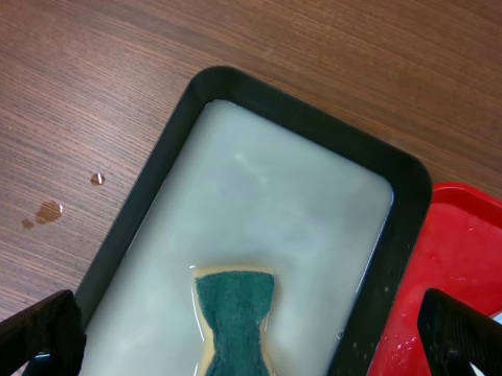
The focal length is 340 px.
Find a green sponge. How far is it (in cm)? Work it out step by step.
Location: (232, 287)
Edge pixels: (200, 321), (265, 321)
Apparent span = 265 − 200 = 65 px
Real span ≈ 4.2 cm
Distance from the camera = focal length × real span / apparent span = 340 × 4.2 / 65 = 22.0 cm
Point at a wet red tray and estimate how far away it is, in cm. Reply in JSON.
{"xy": [493, 256], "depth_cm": 27.3}
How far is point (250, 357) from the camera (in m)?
0.213
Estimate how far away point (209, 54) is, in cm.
28.1
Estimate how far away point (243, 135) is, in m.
0.269
